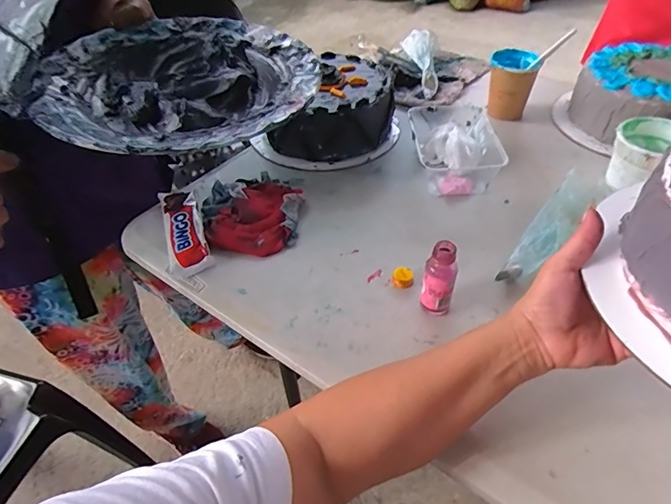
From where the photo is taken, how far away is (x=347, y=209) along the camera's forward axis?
1.981ft

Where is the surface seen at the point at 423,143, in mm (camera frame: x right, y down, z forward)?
(131, -162, 678)

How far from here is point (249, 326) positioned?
18.74 inches

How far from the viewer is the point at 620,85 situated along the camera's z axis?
0.639 m

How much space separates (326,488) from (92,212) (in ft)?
1.464

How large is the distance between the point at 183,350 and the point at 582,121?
1.096m

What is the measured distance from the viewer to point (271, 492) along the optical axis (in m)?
0.293

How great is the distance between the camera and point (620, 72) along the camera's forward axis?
2.166 ft

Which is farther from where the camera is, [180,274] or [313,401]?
[180,274]

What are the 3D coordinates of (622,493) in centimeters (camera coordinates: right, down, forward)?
(21.8, 18.3, 34.3)

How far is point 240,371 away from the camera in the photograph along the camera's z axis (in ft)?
4.035

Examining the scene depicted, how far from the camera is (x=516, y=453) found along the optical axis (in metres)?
0.366

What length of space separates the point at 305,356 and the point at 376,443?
0.127 metres

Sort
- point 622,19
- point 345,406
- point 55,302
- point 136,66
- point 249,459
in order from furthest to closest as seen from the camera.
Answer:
1. point 622,19
2. point 55,302
3. point 136,66
4. point 345,406
5. point 249,459

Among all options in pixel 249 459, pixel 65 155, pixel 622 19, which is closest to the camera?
pixel 249 459

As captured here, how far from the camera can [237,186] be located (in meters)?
0.611

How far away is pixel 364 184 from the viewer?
0.645 meters

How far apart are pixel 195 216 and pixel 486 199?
38.3 centimetres

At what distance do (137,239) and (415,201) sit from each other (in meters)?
0.362

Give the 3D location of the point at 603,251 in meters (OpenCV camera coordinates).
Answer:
(0.209, -0.001, 0.353)

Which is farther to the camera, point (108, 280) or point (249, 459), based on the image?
point (108, 280)

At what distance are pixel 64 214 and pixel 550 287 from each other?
1.785 feet

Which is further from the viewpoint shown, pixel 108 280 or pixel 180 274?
pixel 108 280
